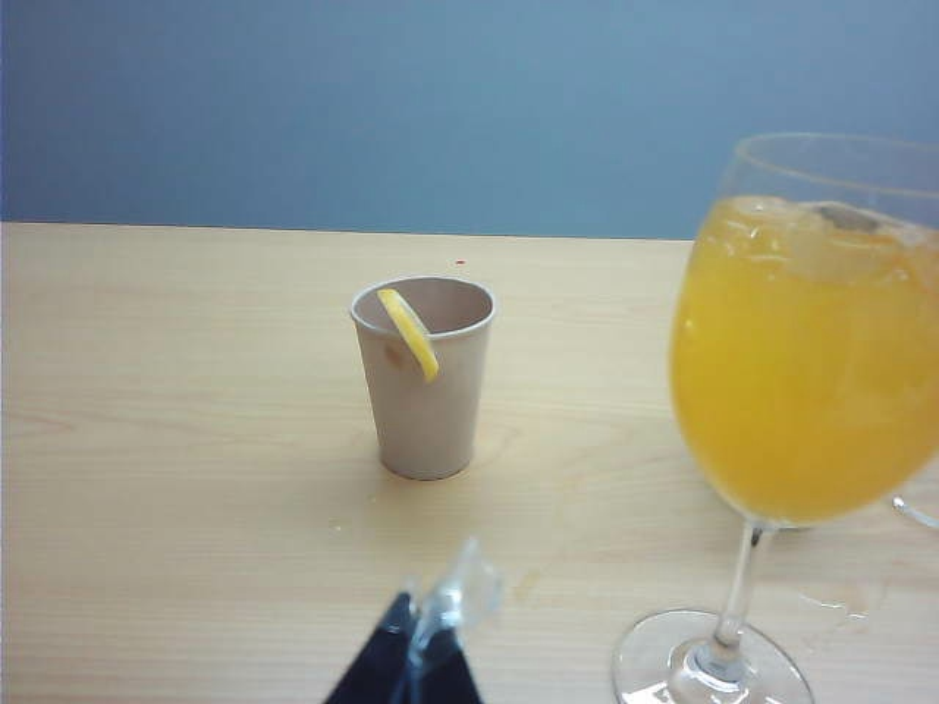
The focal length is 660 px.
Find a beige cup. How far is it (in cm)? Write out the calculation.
Pixel: (426, 418)
Opposite edges: (415, 277), (456, 471)
Size in pixels = √((456 − 415)² + (471 − 277)²) = 198 px
Physical size ≈ 10.9 cm
Depth = focal length × physical size ÷ size in pixels = 660 × 10.9 ÷ 198 = 36.3 cm
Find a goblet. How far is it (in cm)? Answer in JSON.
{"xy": [800, 367], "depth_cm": 15.4}
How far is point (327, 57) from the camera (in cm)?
64.7
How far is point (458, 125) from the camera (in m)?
0.678
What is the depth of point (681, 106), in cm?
66.9
